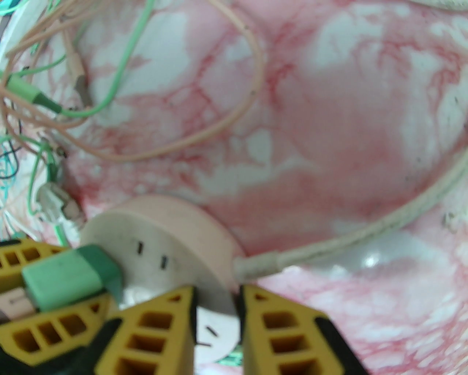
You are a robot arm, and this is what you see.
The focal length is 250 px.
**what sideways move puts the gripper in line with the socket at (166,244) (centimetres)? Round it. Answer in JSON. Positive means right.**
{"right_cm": -2}

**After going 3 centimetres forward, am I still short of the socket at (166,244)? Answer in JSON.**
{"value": false}

